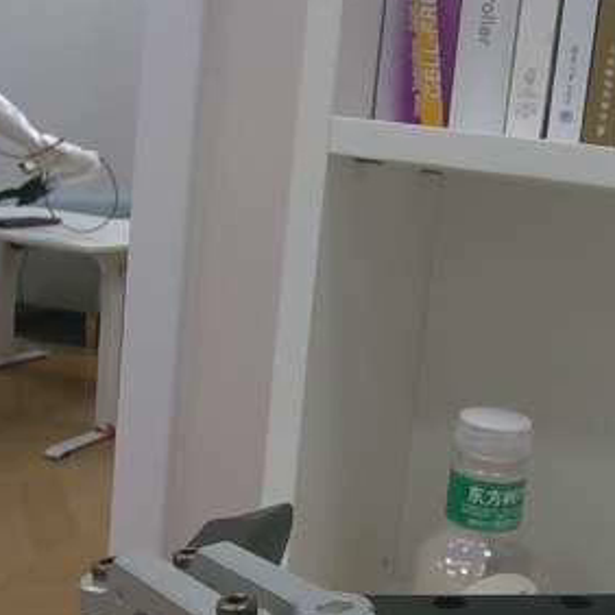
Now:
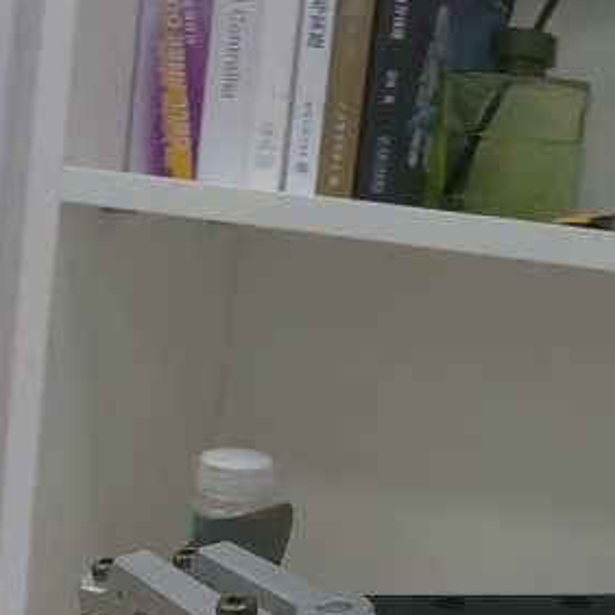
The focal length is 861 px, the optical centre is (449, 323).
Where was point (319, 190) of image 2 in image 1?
[583, 139]
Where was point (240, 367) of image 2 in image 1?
[440, 319]
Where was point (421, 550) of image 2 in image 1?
out of view
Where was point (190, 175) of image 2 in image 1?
[442, 123]
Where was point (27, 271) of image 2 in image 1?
[294, 224]
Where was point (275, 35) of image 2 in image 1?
out of view
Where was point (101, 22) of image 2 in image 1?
out of view
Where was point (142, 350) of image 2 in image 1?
[373, 303]
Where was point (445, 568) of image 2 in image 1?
out of view
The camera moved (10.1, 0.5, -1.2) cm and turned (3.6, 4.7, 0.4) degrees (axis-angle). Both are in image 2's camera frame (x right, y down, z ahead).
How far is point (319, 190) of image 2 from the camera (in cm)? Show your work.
Same point in image 1: (583, 139)
Lens distortion: small
With the camera's turn undone = (583, 139) rotated by (-3.6, -4.7, -0.4) degrees = (509, 196)
Shift in x = 509 - 319 = 190 px
Pixels from centre = 509 - 449 = 60 px
Depth = (focal length * move right - pixels from centre * move ahead) / shift = (861 * 10.1 - 60 * (-1.2)) / 190 = (8696.1 - (-72)) / 190 = 8768.1 / 190 = 46.1 cm
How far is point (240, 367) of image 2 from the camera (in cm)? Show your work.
Same point in image 1: (440, 319)
Lens distortion: small
With the camera's turn undone = (440, 319) rotated by (-3.6, -4.7, -0.4) degrees = (369, 374)
Shift in x = 369 - 240 = 129 px
Pixels from centre = 369 - 449 = -80 px
Depth = (focal length * move right - pixels from centre * move ahead) / shift = (861 * 10.1 - (-80) * (-1.2)) / 129 = (8696.1 - 96) / 129 = 8600.1 / 129 = 66.7 cm
